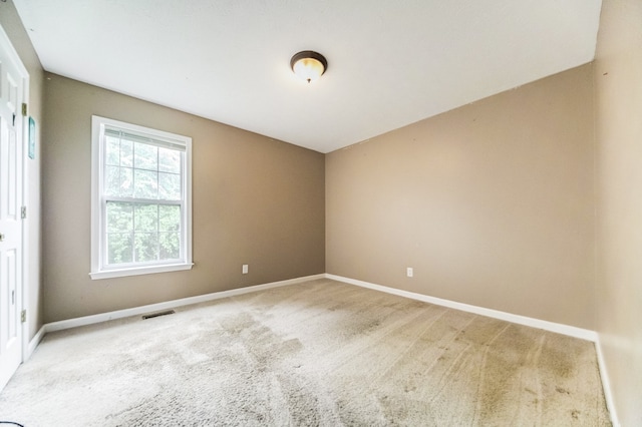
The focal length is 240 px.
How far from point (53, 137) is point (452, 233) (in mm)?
4160

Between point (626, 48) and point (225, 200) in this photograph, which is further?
point (225, 200)

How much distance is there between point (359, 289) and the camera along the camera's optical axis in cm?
364

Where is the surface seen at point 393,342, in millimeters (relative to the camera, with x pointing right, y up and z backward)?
(602, -1067, -2002)

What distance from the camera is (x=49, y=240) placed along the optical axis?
2.18 metres

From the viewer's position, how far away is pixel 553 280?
7.25 ft

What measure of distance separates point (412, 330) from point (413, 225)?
1410 millimetres

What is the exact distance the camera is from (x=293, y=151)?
13.3 ft

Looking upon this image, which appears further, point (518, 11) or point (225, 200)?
point (225, 200)

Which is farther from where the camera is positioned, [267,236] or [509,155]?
[267,236]

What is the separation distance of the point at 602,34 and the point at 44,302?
476cm

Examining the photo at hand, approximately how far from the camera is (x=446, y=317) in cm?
253

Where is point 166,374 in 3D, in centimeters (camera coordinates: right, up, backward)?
(-101, -105, -157)

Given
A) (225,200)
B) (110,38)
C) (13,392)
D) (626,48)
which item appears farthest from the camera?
(225,200)

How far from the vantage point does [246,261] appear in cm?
345

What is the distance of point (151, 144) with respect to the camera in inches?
109

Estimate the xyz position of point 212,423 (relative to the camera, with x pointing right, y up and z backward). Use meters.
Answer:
(-0.53, -1.03, -1.19)

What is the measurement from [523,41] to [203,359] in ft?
10.9

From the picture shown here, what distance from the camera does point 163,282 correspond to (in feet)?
9.11

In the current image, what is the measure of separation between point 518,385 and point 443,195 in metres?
1.95

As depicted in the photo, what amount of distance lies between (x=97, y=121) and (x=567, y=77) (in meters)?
4.44

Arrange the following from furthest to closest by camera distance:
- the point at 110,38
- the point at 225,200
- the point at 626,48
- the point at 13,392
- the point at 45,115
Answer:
the point at 225,200 > the point at 45,115 > the point at 110,38 > the point at 13,392 > the point at 626,48

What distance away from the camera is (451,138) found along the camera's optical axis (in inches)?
112
